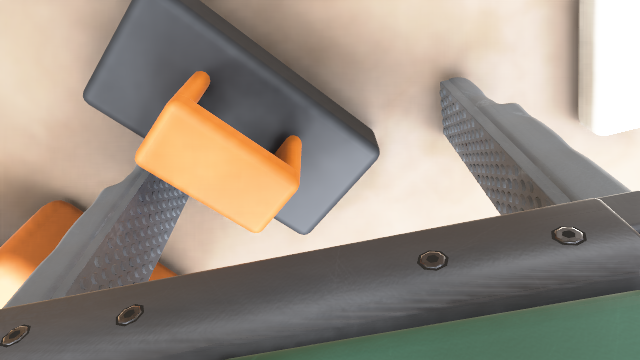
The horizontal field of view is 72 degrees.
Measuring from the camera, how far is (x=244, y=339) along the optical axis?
6.3cm

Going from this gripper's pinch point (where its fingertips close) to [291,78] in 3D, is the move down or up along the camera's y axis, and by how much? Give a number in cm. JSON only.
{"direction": "up", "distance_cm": 1.8}

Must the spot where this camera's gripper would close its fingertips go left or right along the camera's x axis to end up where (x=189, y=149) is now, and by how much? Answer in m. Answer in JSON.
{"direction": "left", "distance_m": 0.032}

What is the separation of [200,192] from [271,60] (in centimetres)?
5.8

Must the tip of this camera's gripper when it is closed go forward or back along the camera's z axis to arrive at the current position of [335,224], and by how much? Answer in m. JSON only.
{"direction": "forward", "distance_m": 0.022}

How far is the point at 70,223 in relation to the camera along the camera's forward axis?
0.609 feet

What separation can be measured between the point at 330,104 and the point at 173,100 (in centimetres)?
6.5

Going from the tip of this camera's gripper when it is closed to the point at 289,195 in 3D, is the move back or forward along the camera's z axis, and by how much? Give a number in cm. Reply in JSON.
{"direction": "back", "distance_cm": 5.5}

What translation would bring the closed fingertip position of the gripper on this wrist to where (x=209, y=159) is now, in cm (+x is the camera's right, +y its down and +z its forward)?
(-2.7, 1.3, -6.2)

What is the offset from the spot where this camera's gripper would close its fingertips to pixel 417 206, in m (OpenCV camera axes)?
(0.049, 0.031, 0.018)

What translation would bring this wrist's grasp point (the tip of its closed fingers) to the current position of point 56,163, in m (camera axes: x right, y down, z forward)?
(-0.110, 0.011, 0.004)

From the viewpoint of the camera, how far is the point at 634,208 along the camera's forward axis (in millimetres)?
82

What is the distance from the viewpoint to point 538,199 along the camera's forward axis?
9.9 centimetres

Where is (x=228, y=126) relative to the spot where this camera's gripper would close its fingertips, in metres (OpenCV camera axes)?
(-0.022, 0.003, -0.059)

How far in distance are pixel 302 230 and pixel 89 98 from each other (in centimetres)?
9.2

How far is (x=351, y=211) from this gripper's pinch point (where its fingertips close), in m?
0.042

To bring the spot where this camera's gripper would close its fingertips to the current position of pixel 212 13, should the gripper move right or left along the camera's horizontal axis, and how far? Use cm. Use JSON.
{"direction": "left", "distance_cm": 3.4}

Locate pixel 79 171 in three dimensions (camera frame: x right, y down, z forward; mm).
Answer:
(-105, -4, 191)

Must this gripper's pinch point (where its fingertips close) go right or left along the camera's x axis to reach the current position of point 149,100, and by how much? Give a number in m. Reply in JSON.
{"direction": "left", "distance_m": 0.055}

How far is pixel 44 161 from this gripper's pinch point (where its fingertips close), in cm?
11.5
